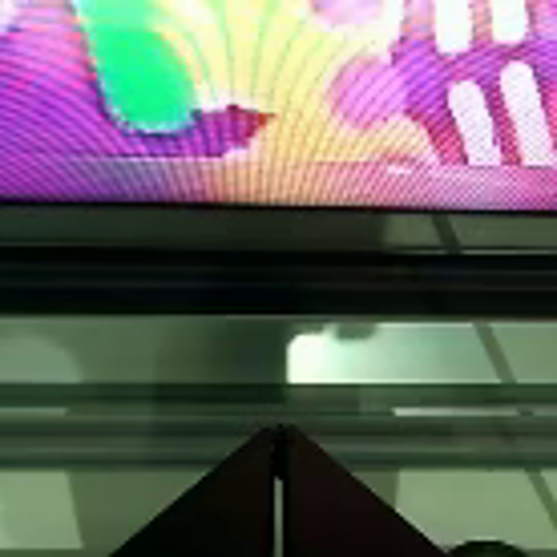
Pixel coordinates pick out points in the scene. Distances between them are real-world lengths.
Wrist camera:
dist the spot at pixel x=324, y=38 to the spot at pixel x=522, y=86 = 5.0cm
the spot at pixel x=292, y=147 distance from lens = 24.6cm
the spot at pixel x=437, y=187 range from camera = 25.3cm
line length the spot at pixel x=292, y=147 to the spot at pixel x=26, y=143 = 6.7cm
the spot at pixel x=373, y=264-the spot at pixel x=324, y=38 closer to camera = The spot at pixel x=324, y=38
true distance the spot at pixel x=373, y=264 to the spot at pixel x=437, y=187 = 2.8cm
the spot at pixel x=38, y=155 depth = 24.5cm
